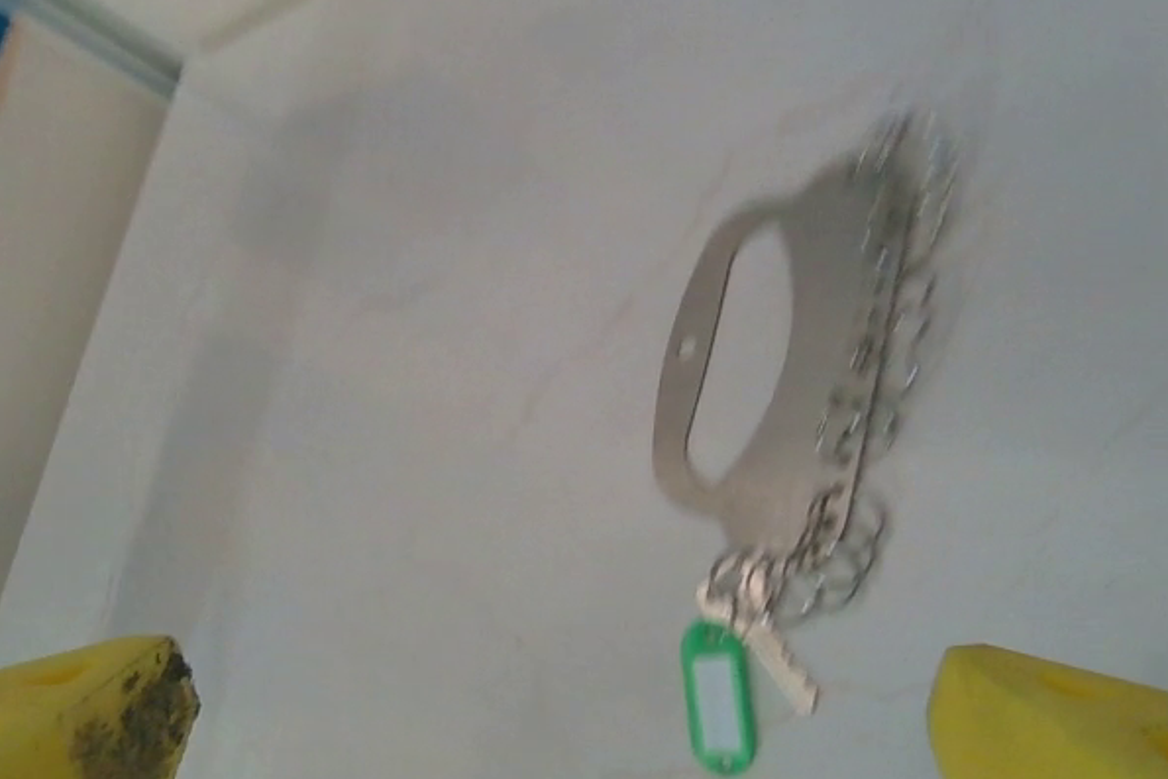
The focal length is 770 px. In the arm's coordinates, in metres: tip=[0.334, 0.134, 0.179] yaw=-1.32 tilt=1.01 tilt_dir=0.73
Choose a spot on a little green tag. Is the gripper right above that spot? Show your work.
Little green tag: at (719, 695)
Where the gripper would land: (910, 697)
Error right in the picture ≈ -0.059 m
Error up in the picture ≈ 0.001 m
Picture right, in the arm's axes = (cos(yaw), sin(yaw)) = (cos(-1.32), sin(-1.32)) = (0.248, -0.969)
Picture up, in the arm's axes = (-sin(yaw), cos(yaw)) = (0.969, 0.248)
Move = error right · picture right + error up · picture up = -0.059 · (0.248, -0.969) + 0.001 · (0.969, 0.248) = (-0.014, 0.057) m
Goal = tip + move = (0.334, 0.134) + (-0.014, 0.057) = (0.320, 0.191) m
Distance to move = √((-0.014)² + 0.057²) = 0.059 m
Lined up (within 0.02 m)? 0.059 ≥ 0.02, so no
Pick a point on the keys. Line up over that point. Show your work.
Keys: at (782, 668)
Where the gripper would land: (910, 697)
Error right in the picture ≈ -0.037 m
Error up in the picture ≈ 0.008 m
Picture right, in the arm's axes = (cos(yaw), sin(yaw)) = (cos(-1.32), sin(-1.32)) = (0.248, -0.969)
Picture up, in the arm's axes = (-sin(yaw), cos(yaw)) = (0.969, 0.248)
Move = error right · picture right + error up · picture up = -0.037 · (0.248, -0.969) + 0.008 · (0.969, 0.248) = (-0.001, 0.038) m
Goal = tip + move = (0.334, 0.134) + (-0.001, 0.038) = (0.333, 0.172) m
Distance to move = √((-0.001)² + 0.038²) = 0.038 m
Lined up already (within 0.02 m)? 0.038 ≥ 0.02, so no
